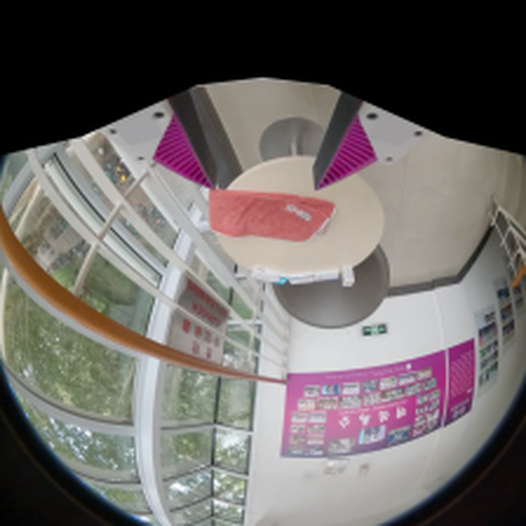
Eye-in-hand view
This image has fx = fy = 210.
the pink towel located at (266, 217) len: 36.2 cm
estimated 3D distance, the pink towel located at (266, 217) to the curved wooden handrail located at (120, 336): 54.1 cm
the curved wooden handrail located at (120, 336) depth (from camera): 40.9 cm
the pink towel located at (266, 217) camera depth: 61.7 cm
